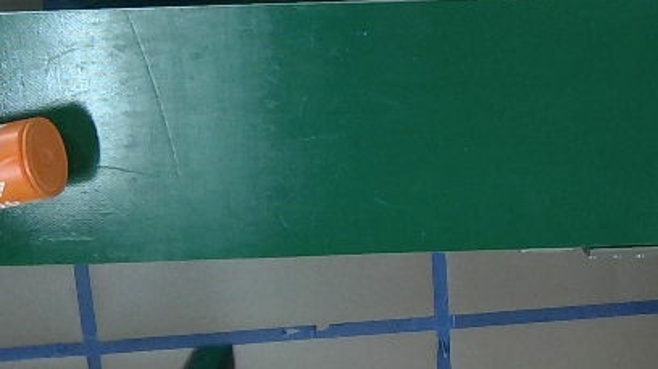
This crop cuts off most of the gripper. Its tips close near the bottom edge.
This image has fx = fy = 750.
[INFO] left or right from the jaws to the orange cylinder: left
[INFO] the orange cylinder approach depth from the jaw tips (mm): 247
